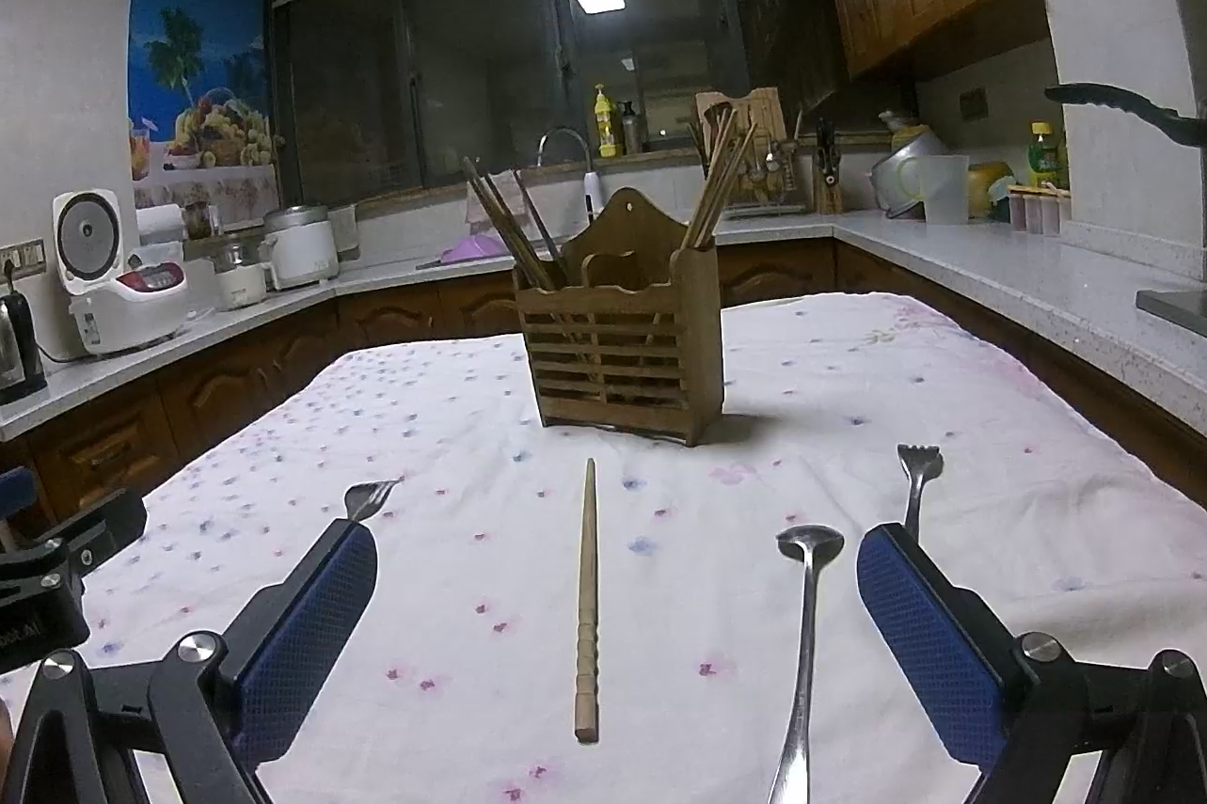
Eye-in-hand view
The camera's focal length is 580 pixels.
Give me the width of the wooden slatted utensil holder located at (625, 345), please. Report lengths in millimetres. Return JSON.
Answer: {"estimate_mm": 157}
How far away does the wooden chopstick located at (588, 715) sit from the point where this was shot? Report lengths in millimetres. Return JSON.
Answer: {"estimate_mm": 188}
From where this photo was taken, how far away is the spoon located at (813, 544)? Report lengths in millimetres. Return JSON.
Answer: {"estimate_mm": 270}
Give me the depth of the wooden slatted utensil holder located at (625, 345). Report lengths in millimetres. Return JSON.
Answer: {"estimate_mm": 420}
